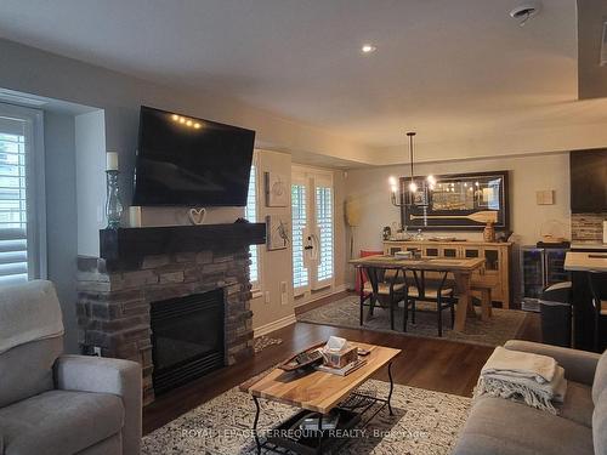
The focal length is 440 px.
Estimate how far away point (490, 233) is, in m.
6.328
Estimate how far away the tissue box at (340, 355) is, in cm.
271.7
